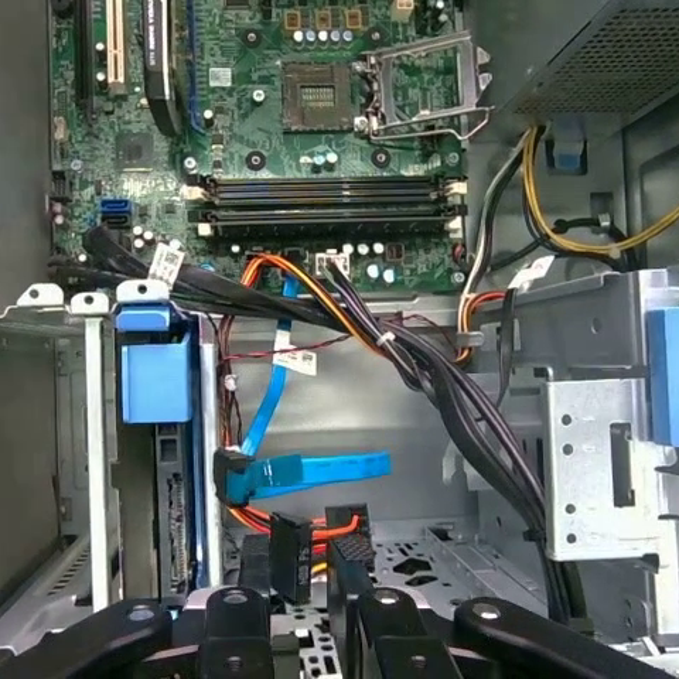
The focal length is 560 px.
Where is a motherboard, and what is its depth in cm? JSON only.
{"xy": [227, 130], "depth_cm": 33.6}
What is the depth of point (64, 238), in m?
0.33
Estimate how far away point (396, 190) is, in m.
0.33
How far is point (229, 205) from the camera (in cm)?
32.7
